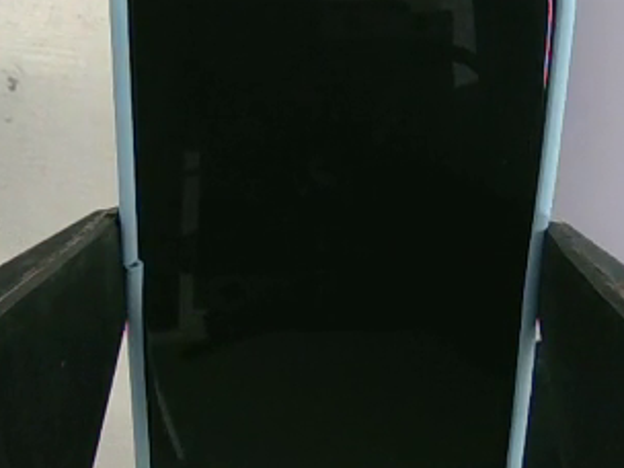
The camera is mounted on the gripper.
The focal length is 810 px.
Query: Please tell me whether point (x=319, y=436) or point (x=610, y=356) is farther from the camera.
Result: Point (x=319, y=436)
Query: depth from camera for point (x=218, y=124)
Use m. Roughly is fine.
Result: 0.13m
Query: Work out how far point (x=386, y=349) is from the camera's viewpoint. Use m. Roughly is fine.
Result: 0.15m
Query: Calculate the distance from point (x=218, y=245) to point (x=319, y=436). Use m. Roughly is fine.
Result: 0.04m
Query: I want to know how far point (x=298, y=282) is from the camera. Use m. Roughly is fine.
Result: 0.14m
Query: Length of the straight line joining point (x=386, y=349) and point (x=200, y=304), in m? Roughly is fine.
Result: 0.03m
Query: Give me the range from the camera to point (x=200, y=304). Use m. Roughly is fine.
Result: 0.15m
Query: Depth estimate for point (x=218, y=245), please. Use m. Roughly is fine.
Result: 0.14m
